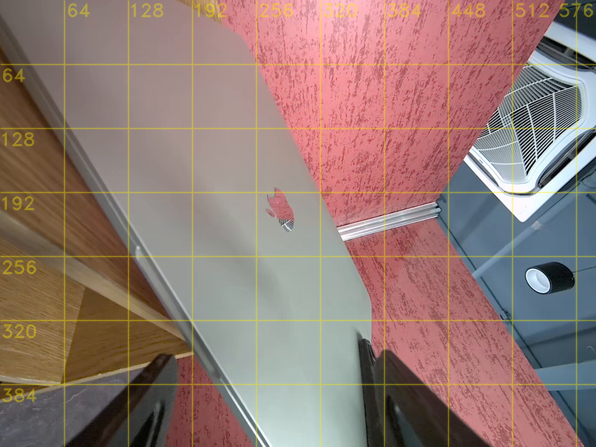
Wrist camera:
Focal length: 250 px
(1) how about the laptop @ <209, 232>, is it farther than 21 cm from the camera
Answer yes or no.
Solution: no
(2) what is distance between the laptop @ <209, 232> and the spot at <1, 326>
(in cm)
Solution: 23.1 cm
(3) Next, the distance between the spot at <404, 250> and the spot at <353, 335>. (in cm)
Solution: 67.0 cm
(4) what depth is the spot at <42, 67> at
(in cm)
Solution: 7.2 cm
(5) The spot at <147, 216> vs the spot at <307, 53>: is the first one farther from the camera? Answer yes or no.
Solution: no
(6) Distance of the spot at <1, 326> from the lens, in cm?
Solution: 18.4 cm
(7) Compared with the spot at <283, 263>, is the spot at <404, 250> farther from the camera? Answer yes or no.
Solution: yes
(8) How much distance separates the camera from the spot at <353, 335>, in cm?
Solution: 21.9 cm
